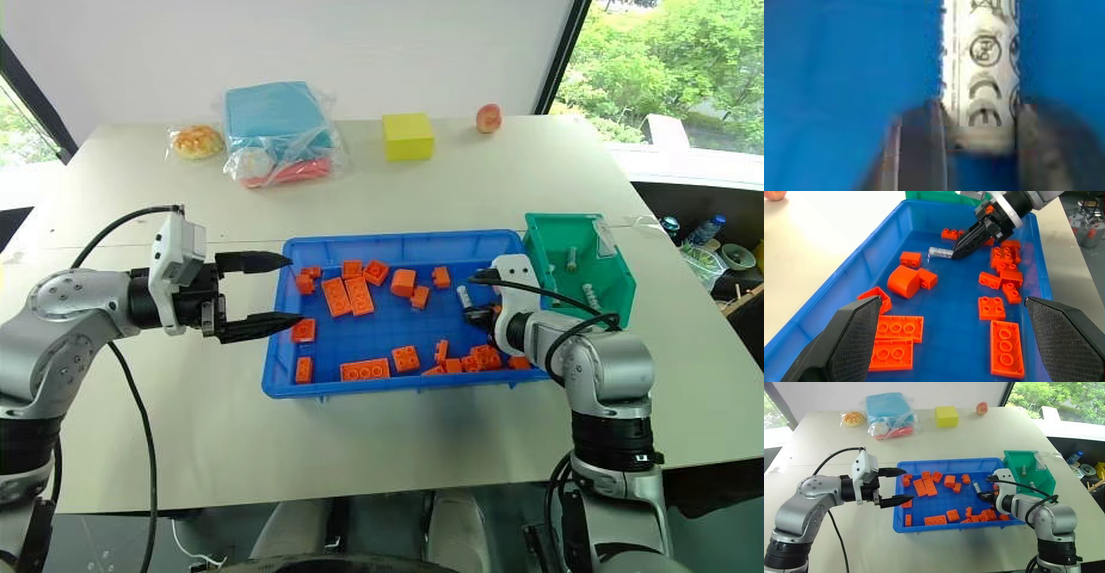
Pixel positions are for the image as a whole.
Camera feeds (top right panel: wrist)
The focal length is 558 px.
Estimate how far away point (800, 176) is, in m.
0.122
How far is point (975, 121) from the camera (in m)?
0.095
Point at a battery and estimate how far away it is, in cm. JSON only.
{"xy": [981, 19], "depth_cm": 9.7}
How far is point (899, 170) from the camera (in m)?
0.075
